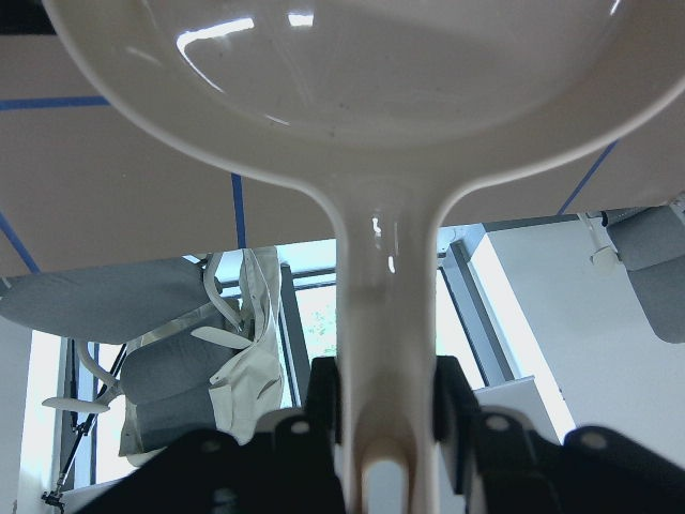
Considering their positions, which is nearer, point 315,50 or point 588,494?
point 588,494

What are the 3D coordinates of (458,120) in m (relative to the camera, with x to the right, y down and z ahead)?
(0.042, -0.053, 0.196)

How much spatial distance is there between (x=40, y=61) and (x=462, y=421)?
41.2 cm

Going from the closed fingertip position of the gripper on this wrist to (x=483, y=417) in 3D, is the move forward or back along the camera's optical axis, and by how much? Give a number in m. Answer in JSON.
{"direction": "back", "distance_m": 0.047}

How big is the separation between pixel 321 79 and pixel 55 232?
17.87 inches

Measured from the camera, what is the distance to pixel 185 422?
142.3cm

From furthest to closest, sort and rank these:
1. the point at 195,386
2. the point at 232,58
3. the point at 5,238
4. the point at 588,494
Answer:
the point at 195,386 > the point at 5,238 > the point at 232,58 > the point at 588,494

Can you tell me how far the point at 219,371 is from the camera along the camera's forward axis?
1369mm

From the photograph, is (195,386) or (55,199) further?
(195,386)

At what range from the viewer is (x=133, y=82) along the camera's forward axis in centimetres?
15.3

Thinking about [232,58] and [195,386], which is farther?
[195,386]

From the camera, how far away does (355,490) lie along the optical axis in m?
0.139

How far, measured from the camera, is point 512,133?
180 mm

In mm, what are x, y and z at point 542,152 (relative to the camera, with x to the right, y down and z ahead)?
(59, -32, 156)

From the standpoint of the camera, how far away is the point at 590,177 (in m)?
0.690

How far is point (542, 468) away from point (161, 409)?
5.009ft

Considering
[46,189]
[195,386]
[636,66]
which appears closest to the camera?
[636,66]

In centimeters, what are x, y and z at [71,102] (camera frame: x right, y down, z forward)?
(-23.1, -12.6, 41.1)

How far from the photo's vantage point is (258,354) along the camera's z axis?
4.653 ft

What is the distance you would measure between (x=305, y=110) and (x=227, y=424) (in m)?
1.334

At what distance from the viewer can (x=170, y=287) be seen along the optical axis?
4.227 feet

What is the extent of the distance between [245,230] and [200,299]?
0.816m

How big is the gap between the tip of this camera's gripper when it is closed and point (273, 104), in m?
0.110

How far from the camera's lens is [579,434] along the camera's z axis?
104 millimetres

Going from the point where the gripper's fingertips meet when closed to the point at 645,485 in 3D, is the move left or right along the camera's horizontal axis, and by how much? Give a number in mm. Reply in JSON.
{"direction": "right", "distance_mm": 41}

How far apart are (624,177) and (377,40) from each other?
2.121 ft

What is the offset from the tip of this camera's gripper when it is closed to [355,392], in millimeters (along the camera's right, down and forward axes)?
(-10, 1, -16)
